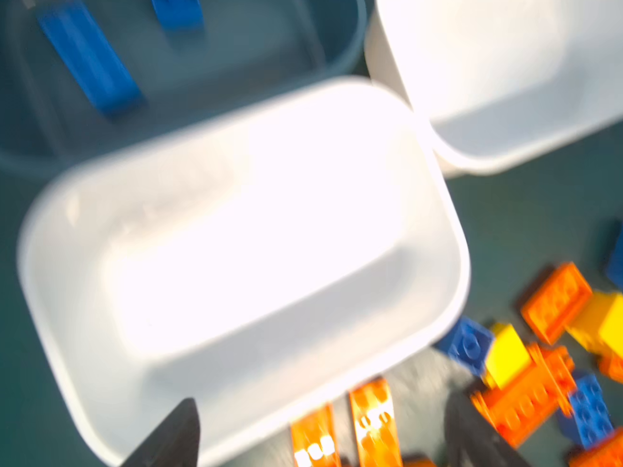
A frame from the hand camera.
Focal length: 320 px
For alignment with the gripper, which side of the frame should the orange brick @ (555, 304) be shifted toward? Return JSON. Answer: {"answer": "left"}
Would the small yellow square plastic brick @ (606, 326) have to move left to line up with the gripper? Return JSON. Answer: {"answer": true}
